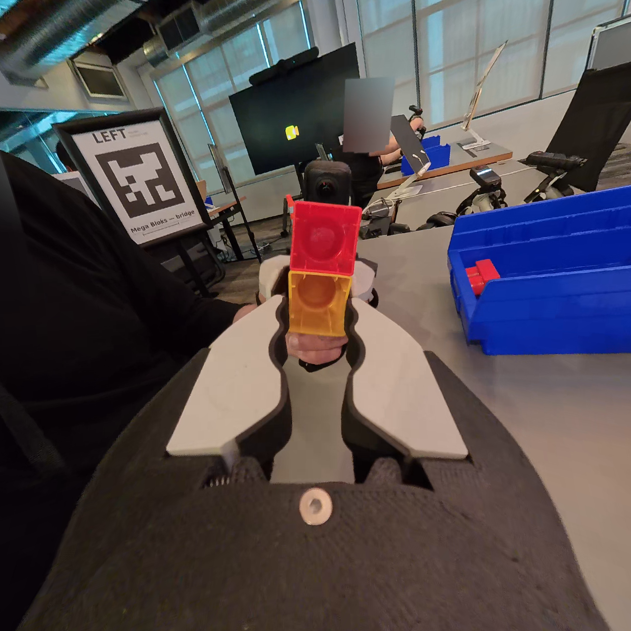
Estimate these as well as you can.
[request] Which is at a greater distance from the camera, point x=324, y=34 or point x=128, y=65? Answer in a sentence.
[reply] That's point x=128, y=65.
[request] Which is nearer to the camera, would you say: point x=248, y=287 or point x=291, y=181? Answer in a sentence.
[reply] Point x=248, y=287 is nearer the lens.
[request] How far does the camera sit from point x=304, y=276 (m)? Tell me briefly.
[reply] Roughly 0.13 m.
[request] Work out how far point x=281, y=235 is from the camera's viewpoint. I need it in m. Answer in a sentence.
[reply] Its depth is about 4.17 m.
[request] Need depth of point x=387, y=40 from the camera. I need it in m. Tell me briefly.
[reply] 3.79 m or so.
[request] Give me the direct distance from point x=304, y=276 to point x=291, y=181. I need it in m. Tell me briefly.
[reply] ~5.31 m
